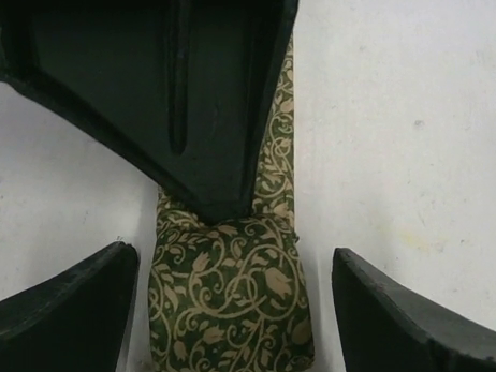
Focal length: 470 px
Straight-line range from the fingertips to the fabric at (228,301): 25 mm.
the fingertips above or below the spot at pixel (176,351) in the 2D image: Above.
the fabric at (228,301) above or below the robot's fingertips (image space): Below.
